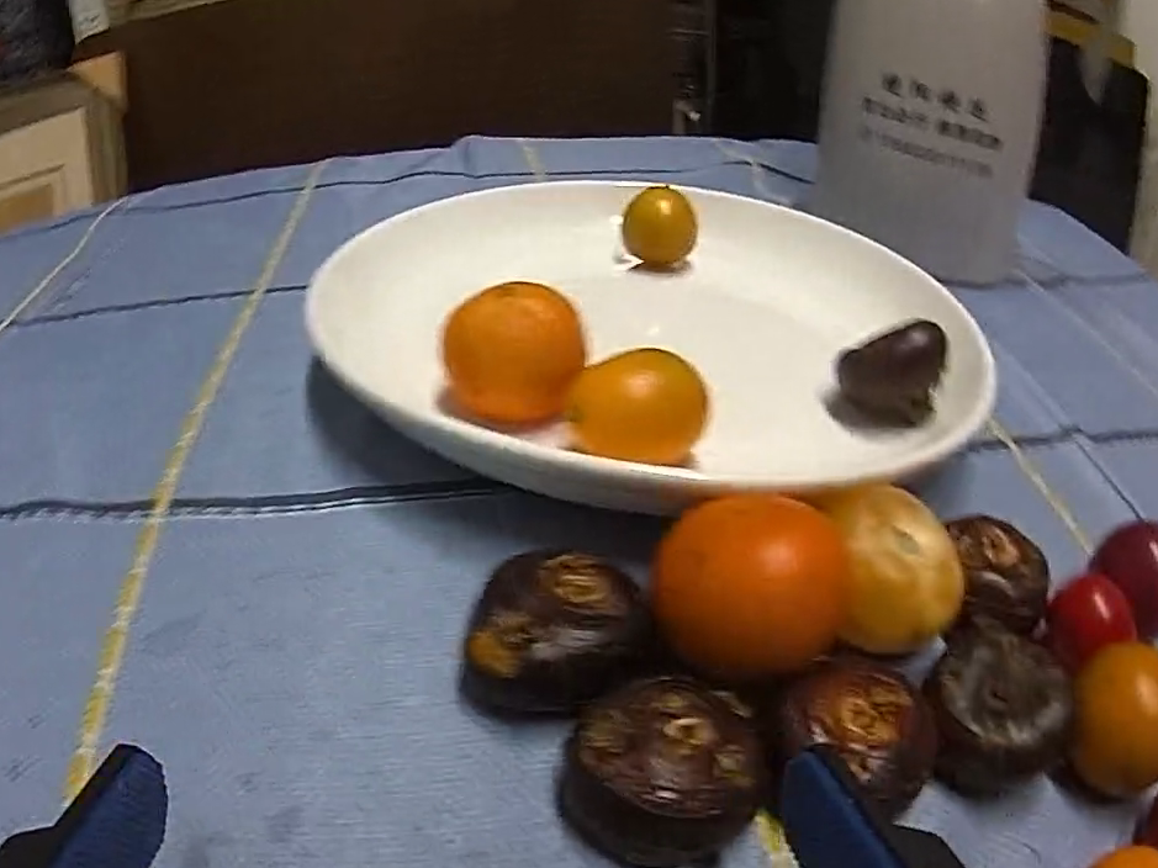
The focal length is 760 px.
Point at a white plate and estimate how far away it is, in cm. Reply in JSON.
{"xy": [775, 290], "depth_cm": 31.9}
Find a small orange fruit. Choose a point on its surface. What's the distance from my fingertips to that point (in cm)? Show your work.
Where the fingertips would meet: at (470, 740), depth ≈ 13.1 cm
Small orange fruit: at (514, 345), depth ≈ 21.5 cm
Ahead = object depth - fingertip depth = 21.5 - 13.1 = 8.4 cm
Right of the fingertips ≈ 1.3 cm
Down from the fingertips ≈ -9.2 cm
Total distance = sqrt(ahead^2 + right^2 + down^2) = sqrt(8.4^2 + 1.3^2 + (-9.2)^2) = 12.5 cm
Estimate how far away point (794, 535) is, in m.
0.150
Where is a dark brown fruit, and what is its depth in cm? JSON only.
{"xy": [665, 779], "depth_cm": 13.3}
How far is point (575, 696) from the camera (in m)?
0.158
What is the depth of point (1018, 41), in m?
0.260
